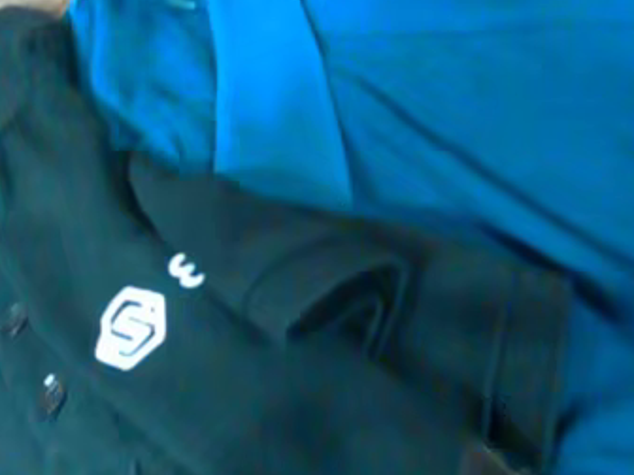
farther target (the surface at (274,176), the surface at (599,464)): the surface at (274,176)
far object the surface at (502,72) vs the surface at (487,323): the surface at (502,72)
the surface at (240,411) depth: 15.3 cm
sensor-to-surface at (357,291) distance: 16.8 cm
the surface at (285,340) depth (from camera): 16.1 cm
